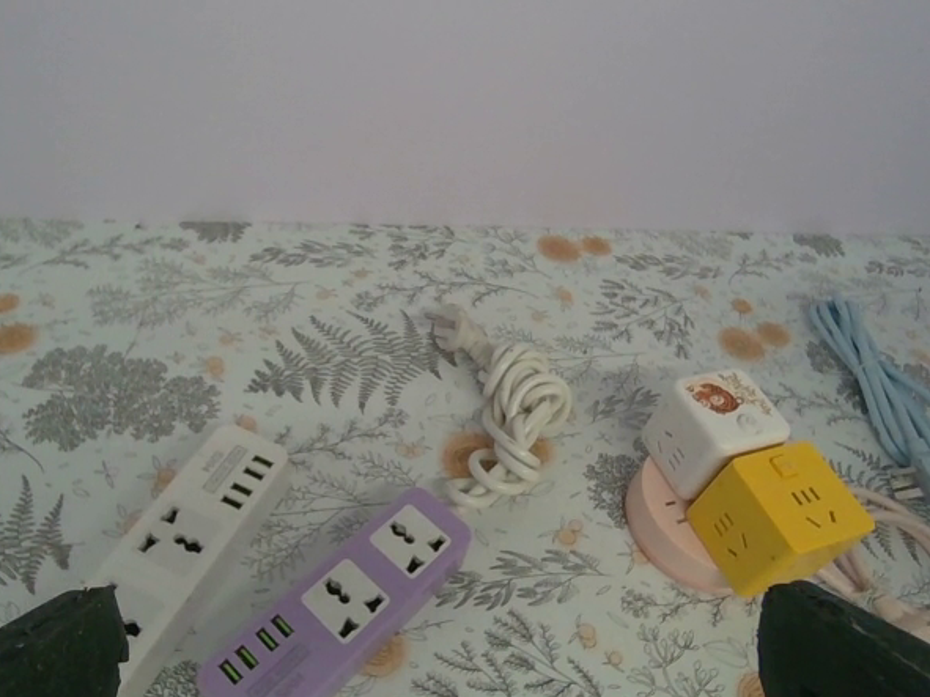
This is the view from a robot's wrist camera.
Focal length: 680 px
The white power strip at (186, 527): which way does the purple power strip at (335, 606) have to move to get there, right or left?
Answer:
Left
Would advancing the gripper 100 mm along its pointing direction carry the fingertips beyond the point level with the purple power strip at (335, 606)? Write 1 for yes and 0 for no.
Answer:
0
